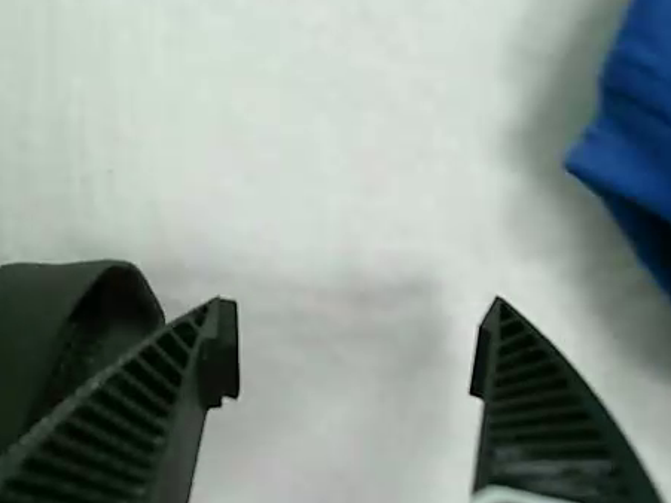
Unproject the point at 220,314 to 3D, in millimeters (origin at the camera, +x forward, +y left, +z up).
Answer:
(122, 21, -12)

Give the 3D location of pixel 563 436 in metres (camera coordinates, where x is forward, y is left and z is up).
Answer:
(0.093, -0.030, -0.024)

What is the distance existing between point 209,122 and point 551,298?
8.2 centimetres

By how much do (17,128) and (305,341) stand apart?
0.273 ft

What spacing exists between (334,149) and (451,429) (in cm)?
6.3

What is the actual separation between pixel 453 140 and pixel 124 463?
3.63 inches

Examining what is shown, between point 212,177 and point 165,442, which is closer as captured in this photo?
point 165,442

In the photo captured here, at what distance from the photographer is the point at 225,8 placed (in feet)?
0.487

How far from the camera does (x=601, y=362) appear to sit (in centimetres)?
14.0

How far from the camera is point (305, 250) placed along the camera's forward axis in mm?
145

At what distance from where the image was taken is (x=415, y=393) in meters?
0.143

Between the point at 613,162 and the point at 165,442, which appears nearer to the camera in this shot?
the point at 165,442

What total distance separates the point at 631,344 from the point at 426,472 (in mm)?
48

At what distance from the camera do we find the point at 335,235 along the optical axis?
145mm

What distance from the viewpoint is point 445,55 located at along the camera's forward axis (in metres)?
0.145

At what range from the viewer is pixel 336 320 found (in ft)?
0.473

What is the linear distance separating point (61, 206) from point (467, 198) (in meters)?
0.090

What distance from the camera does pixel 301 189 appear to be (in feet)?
0.478

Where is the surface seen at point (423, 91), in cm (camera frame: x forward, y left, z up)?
(14.5, -1.9, 3.4)

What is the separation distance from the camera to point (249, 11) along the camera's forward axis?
5.83 inches

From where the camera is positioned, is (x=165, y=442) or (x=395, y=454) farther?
(x=395, y=454)
